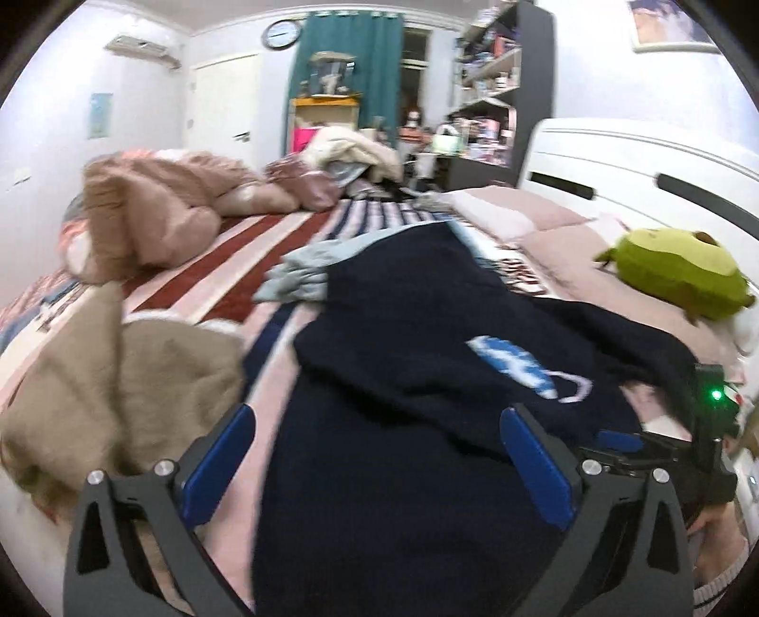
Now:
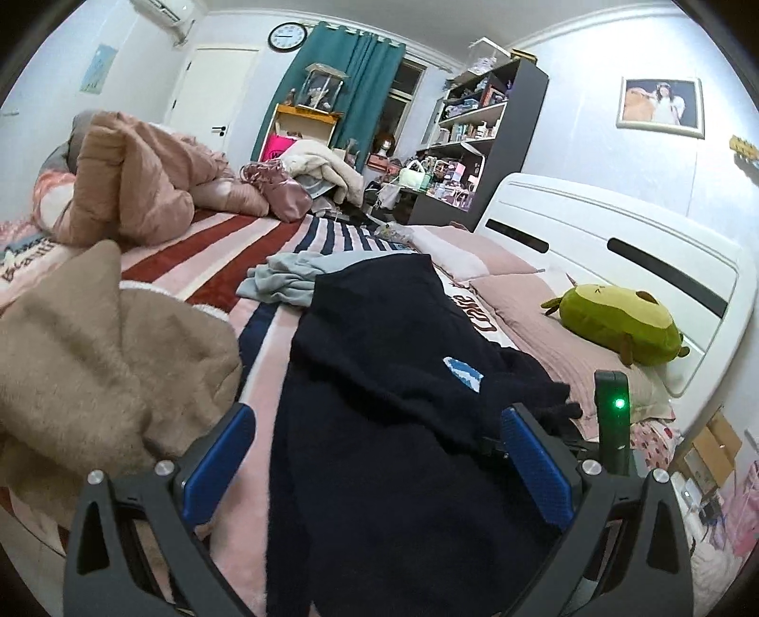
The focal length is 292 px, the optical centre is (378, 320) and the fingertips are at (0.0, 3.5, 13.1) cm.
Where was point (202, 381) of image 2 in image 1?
[195, 401]
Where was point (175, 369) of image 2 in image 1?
[172, 392]
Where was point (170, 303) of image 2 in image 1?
[170, 328]
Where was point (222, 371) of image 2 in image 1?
[218, 388]
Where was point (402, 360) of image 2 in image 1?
[419, 348]
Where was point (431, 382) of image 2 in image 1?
[449, 371]
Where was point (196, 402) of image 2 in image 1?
[187, 423]
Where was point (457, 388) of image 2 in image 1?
[484, 375]
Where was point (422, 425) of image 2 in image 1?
[430, 425]
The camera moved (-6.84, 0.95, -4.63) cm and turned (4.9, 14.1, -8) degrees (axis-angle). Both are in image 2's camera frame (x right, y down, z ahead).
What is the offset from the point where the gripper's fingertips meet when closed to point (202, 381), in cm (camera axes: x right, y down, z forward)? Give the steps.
Match in image 1: (195, 401)
Lens distortion: too large to triangulate
Estimated depth ≈ 20.2 cm
Right of the camera ≈ -14.3 cm
Down from the camera ≈ 4.9 cm
Offset = (right, down, depth) − fingertips = (-14.3, 4.9, 20.2) − (0.0, 3.5, 13.1) = (-14.3, 1.4, 7.1) cm
Would the fingertips close on that exact spot? no
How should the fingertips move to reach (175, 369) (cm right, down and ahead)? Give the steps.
Match in image 1: (172, 392)
Lens distortion: too large to triangulate
Estimated depth ≈ 19.5 cm
Right of the camera ≈ -16.7 cm
Down from the camera ≈ 4.0 cm
Offset = (right, down, depth) − fingertips = (-16.7, 4.0, 19.5) − (0.0, 3.5, 13.1) = (-16.7, 0.5, 6.4) cm
Would the fingertips close on that exact spot? no
